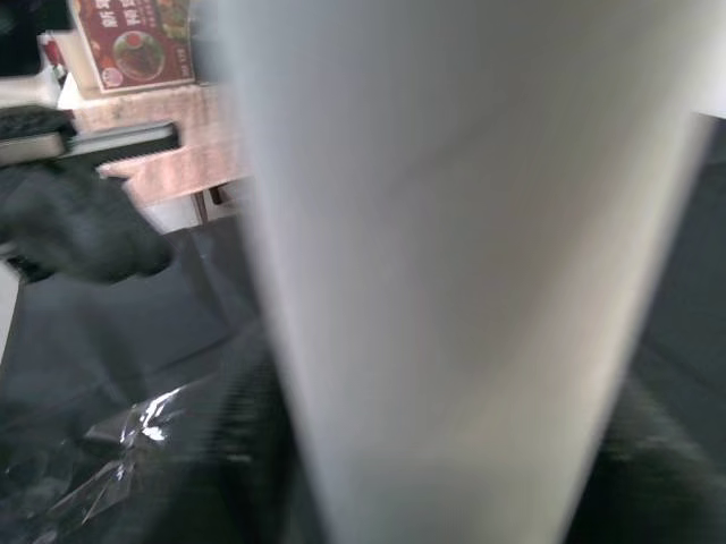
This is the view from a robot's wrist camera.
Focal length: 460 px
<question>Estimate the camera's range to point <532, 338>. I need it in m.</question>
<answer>Approx. 0.058 m.</answer>
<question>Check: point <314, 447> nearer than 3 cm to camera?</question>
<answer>No.</answer>
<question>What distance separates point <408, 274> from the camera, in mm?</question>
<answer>Approx. 56 mm.</answer>
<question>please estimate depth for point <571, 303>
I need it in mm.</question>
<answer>Approx. 57 mm.</answer>
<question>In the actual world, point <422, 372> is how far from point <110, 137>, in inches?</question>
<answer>Approx. 7.3 in.</answer>
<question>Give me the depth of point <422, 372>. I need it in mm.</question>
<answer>Approx. 61 mm.</answer>
